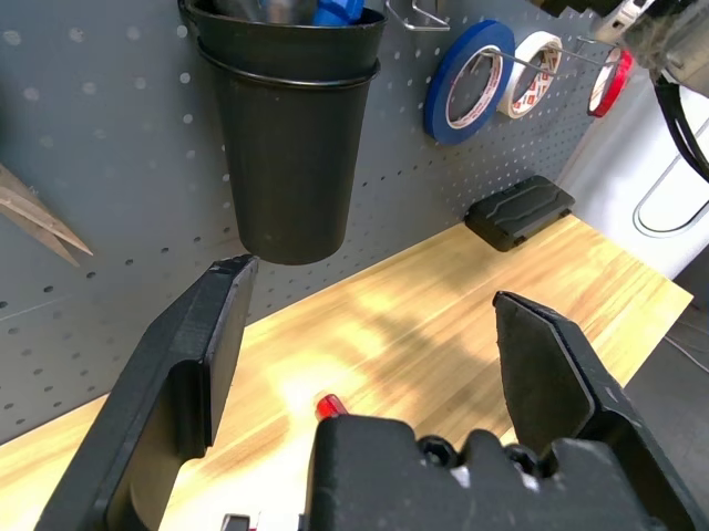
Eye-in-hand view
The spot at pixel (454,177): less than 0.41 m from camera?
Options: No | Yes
No
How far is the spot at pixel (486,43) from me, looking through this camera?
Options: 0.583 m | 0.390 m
0.390 m
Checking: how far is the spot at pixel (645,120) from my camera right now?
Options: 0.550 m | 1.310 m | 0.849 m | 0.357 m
0.849 m
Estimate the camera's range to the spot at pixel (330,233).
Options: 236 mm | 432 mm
236 mm
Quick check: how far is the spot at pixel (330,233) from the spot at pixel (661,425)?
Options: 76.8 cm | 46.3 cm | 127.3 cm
127.3 cm
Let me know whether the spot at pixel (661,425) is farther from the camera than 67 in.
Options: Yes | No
No
